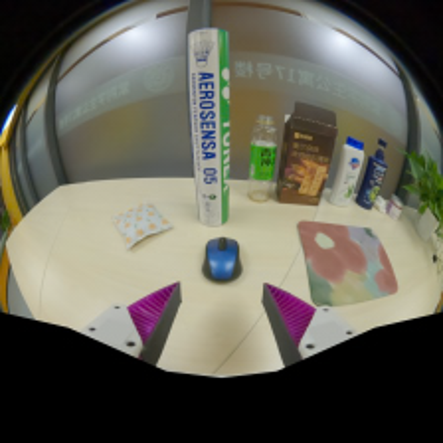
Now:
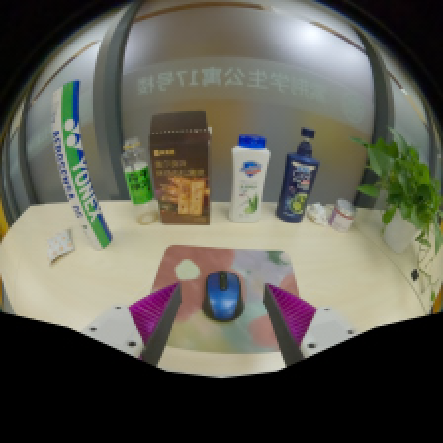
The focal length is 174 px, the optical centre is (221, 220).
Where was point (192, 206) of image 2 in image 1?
[312, 187]
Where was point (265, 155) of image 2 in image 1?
[362, 155]
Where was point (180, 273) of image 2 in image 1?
[321, 244]
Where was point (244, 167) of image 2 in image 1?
[351, 161]
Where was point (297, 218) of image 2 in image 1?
[370, 206]
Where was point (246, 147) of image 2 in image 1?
[352, 146]
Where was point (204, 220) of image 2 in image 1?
[315, 201]
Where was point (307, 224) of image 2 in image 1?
[374, 211]
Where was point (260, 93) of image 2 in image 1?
[340, 102]
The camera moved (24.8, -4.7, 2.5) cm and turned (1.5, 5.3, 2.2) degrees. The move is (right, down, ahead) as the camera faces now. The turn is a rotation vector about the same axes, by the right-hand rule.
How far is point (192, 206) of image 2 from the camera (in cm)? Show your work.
In image 1: (312, 187)
Lens distortion: too large to triangulate
Depth ~ 38.0 cm
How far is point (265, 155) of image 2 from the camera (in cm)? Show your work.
In image 1: (362, 155)
Lens distortion: too large to triangulate
Depth ~ 32.3 cm
